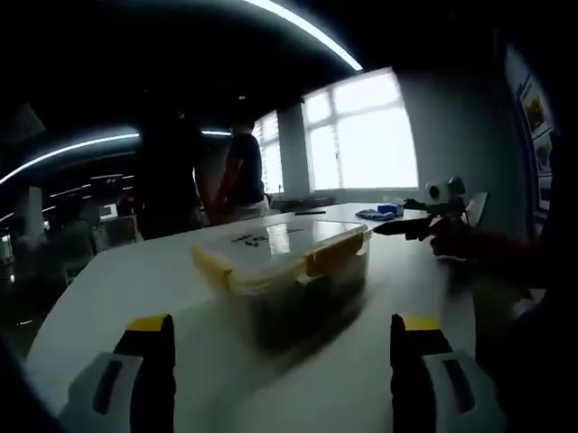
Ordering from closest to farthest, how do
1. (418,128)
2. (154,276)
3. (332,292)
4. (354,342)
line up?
(354,342) < (332,292) < (154,276) < (418,128)

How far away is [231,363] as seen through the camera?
0.143m

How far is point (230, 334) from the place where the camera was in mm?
188

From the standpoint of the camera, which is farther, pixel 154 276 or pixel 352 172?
pixel 352 172

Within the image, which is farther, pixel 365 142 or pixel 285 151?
pixel 285 151

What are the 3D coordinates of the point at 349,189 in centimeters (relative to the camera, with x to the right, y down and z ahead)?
(92.2, -56.0, 265.0)

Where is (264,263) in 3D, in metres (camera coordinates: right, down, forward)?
(-0.018, 0.030, 0.159)

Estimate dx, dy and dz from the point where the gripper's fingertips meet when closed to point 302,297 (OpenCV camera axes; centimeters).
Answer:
(1.9, 1.9, 5.8)

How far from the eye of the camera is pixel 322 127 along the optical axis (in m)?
2.725

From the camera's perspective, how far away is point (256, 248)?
20.5 cm

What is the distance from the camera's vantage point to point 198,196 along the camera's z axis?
44.96 inches

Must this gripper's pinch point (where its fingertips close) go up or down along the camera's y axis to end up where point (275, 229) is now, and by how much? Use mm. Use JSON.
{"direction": "up", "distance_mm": 48}

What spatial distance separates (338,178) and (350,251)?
2748 mm

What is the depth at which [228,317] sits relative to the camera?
0.729ft

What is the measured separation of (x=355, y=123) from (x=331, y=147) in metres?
0.555

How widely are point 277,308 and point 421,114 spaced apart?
2.611 meters

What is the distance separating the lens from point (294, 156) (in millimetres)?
3246

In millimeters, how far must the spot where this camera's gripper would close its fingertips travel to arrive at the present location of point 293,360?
75

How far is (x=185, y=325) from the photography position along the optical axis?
7.80 inches

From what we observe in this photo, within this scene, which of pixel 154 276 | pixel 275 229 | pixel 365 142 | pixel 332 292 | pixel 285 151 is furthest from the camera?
pixel 285 151

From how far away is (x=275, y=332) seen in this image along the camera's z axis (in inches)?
6.82

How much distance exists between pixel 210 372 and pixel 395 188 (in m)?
2.556

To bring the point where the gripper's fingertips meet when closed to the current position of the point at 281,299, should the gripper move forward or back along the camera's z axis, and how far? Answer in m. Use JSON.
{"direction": "forward", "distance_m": 0.040}

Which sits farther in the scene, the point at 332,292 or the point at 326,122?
the point at 326,122

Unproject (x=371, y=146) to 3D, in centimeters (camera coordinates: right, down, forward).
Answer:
(116.0, -110.5, 223.1)

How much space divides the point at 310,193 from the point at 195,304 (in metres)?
3.039

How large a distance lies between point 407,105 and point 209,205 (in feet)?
8.223
